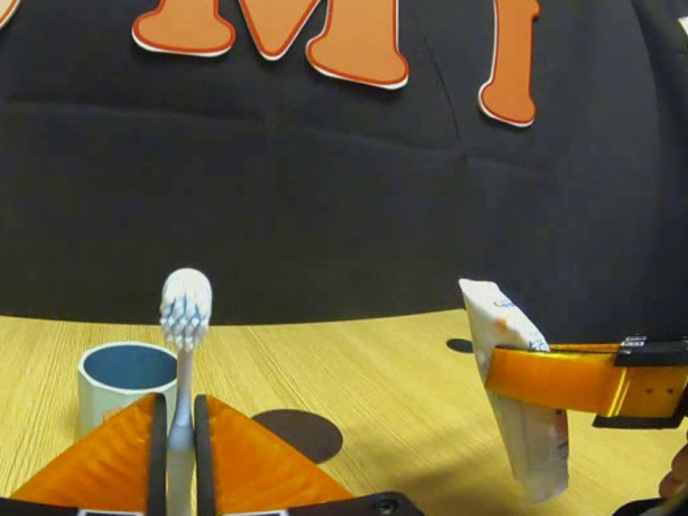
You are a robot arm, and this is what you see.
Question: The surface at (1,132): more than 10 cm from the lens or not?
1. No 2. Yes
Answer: 2.

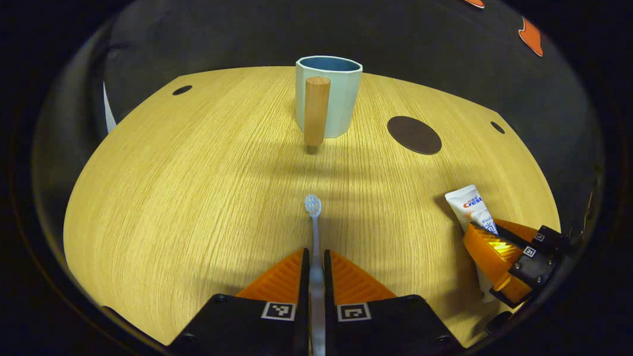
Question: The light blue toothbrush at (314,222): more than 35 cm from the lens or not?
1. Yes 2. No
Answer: 2.

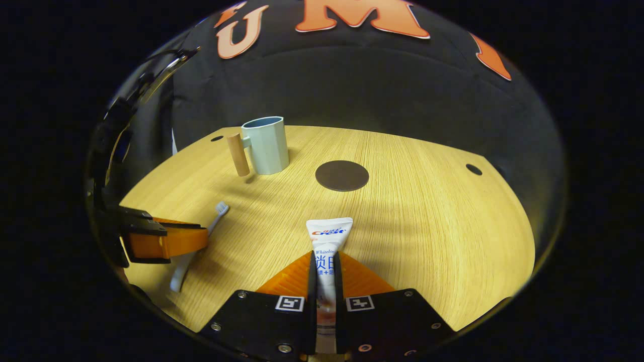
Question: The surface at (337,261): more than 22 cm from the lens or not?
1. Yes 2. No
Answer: 2.

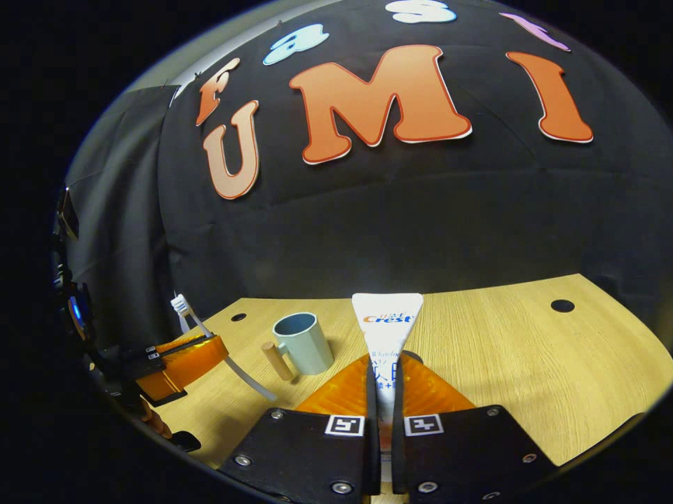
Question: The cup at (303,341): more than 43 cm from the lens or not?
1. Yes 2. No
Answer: 2.

